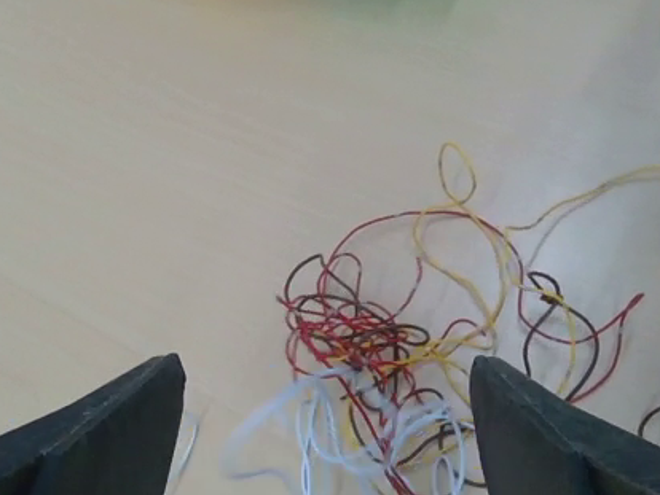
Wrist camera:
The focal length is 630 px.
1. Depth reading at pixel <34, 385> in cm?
36.3 cm
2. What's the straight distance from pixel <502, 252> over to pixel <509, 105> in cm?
8.8 cm
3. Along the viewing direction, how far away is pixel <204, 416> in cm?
32.7 cm
